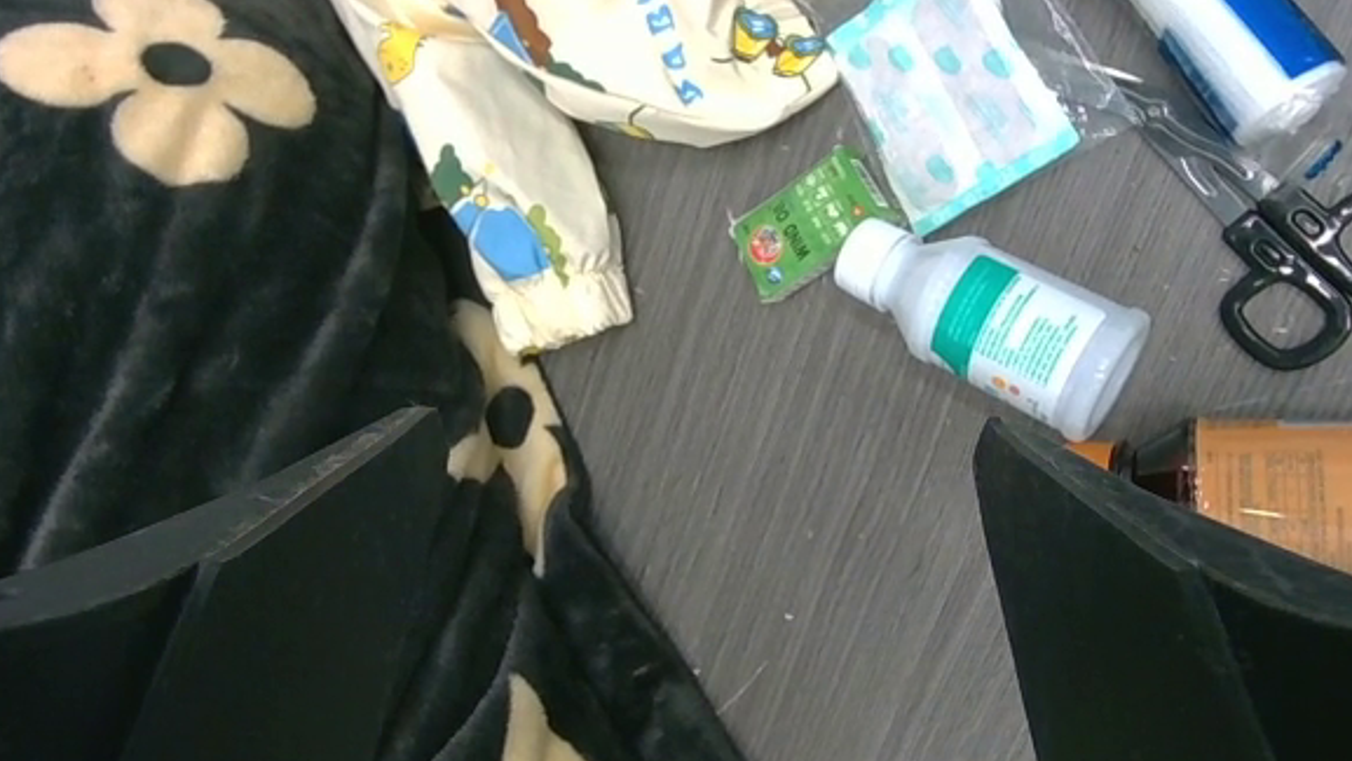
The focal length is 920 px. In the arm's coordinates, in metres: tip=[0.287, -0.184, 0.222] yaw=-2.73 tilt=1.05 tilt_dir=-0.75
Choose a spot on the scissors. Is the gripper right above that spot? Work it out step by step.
Scissors: at (1285, 230)
Where the gripper would land: (1044, 397)
Offset right in the image ≈ 0.073 m
Offset up in the image ≈ 0.053 m
Image right, in the arm's axes = (cos(yaw), sin(yaw)) = (cos(-2.73), sin(-2.73)) = (-0.916, -0.400)
Image up, in the arm's axes = (-sin(yaw), cos(yaw)) = (0.400, -0.916)
Move = offset right × image right + offset up × image up = 0.073 × (-0.916, -0.400) + 0.053 × (0.400, -0.916) = (-0.046, -0.078) m
New position = tip + move = (0.287, -0.184) + (-0.046, -0.078) = (0.241, -0.262) m
Distance to move = √((-0.046)² + (-0.078)²) = 0.091 m
Lined up (within 0.02 m)? 0.091 ≥ 0.02, so no
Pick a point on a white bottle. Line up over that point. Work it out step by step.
White bottle: at (1043, 345)
Where the gripper would land: (1044, 397)
Offset right in the image ≈ 0.012 m
Offset up in the image ≈ 0.017 m
Image right, in the arm's axes = (cos(yaw), sin(yaw)) = (cos(-2.73), sin(-2.73)) = (-0.916, -0.400)
Image up, in the arm's axes = (-sin(yaw), cos(yaw)) = (0.400, -0.916)
Move = offset right × image right + offset up × image up = 0.012 × (-0.916, -0.400) + 0.017 × (0.400, -0.916) = (-0.004, -0.020) m
New position = tip + move = (0.287, -0.184) + (-0.004, -0.020) = (0.283, -0.204) m
Distance to move = √((-0.004)² + (-0.020)²) = 0.02040 m
Lined up already (within 0.02 m)? 0.02040 ≥ 0.02, so no
